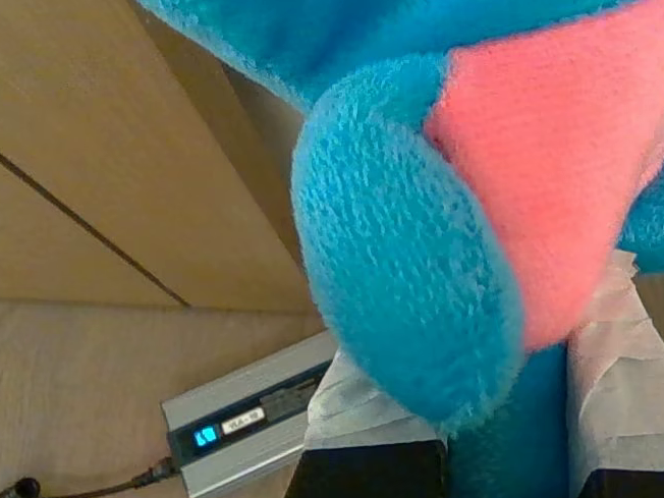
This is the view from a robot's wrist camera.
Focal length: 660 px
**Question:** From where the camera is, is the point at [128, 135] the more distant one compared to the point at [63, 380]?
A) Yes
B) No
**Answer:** B

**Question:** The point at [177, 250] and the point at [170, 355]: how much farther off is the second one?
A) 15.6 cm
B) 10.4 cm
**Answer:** A

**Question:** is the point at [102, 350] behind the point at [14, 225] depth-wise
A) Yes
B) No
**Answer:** A

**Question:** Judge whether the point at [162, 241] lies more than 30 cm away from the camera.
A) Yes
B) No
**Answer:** A

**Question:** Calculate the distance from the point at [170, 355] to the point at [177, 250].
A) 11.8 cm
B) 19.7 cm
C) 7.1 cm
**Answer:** B

